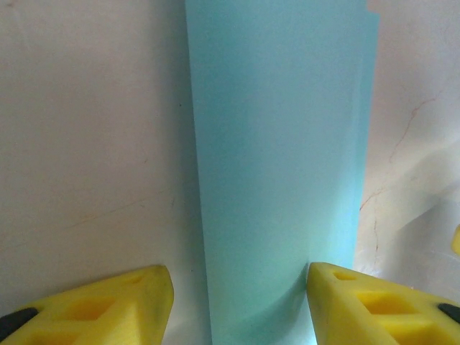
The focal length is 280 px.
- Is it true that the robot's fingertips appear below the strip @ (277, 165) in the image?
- Yes
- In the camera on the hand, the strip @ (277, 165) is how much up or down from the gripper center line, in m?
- 0.030 meters up
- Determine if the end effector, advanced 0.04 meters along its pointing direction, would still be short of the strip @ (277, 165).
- No
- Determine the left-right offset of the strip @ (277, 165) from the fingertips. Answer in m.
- 0.015 meters right
